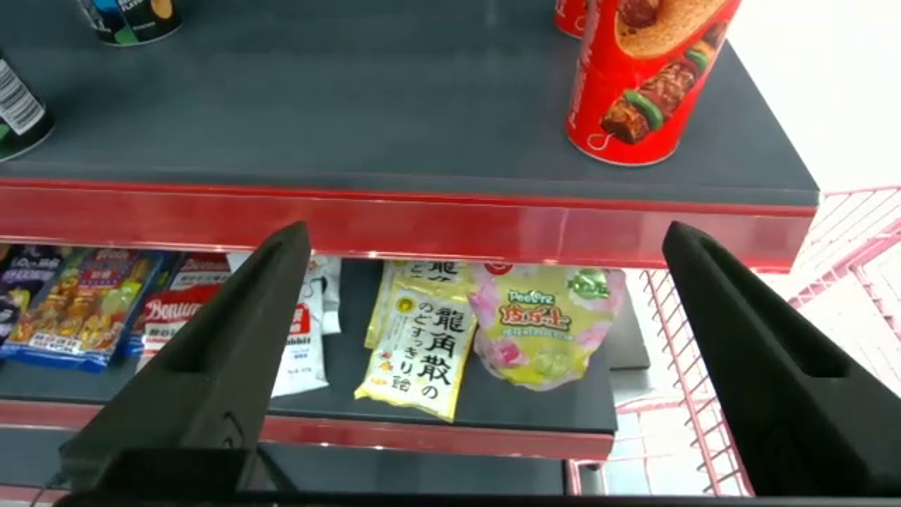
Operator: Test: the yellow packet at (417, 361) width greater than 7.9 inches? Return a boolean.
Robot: false
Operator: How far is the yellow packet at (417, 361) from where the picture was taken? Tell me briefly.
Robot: I'd estimate 23.9 inches.
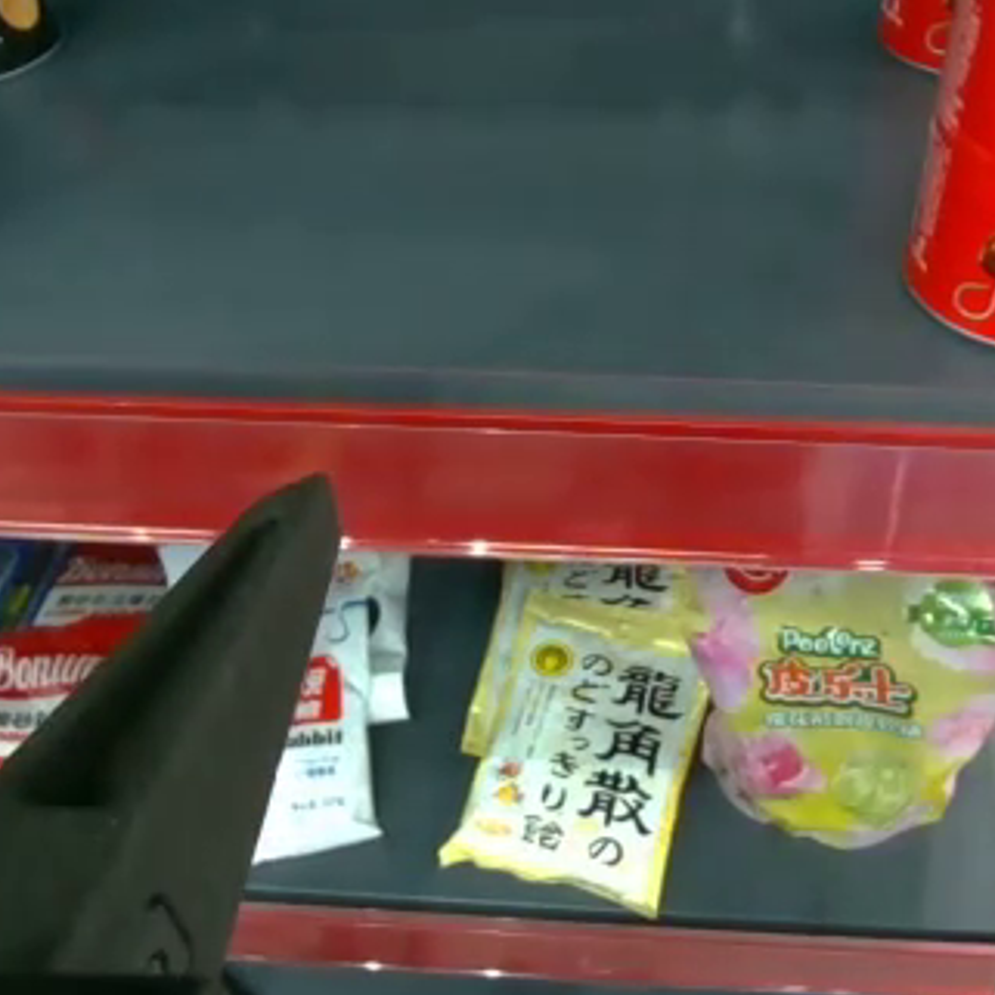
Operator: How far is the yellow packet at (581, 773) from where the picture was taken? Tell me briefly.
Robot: I'd estimate 24.1 inches.
